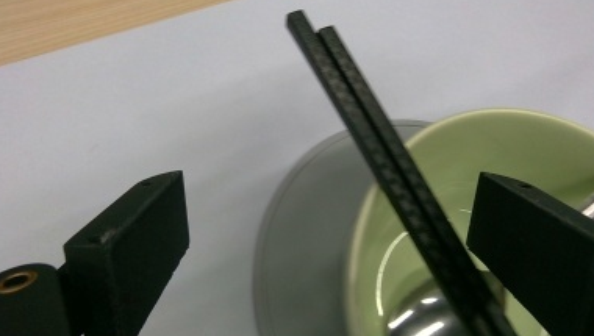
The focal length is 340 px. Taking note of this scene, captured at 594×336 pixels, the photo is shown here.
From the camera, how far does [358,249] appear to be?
92 millimetres

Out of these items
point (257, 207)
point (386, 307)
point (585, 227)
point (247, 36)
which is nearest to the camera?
point (585, 227)

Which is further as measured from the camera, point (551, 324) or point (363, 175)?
point (363, 175)

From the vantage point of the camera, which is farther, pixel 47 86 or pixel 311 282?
pixel 47 86

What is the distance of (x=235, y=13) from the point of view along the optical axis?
204 millimetres

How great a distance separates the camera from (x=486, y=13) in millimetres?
227

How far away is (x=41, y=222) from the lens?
15.2cm

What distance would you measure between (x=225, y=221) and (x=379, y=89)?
0.11 metres

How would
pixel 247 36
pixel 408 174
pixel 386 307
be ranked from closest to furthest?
pixel 408 174 < pixel 386 307 < pixel 247 36

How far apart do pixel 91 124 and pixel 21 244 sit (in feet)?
0.20

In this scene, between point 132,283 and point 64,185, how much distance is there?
119 millimetres

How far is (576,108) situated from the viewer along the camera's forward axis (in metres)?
0.21

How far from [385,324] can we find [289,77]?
0.438ft

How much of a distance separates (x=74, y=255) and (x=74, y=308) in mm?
11

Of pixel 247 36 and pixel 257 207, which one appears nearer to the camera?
pixel 257 207

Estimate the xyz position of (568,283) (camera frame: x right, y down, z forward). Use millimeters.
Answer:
(54, 23, 67)

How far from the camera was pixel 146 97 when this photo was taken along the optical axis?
0.18 m

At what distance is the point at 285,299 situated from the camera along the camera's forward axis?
14.7cm

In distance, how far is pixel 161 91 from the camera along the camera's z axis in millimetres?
181

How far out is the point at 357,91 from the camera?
0.11 m

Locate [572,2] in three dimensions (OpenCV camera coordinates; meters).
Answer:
(0.197, -0.118, 0.239)

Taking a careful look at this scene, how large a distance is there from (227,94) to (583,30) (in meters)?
0.25

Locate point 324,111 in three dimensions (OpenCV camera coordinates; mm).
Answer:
(15, -31, 187)
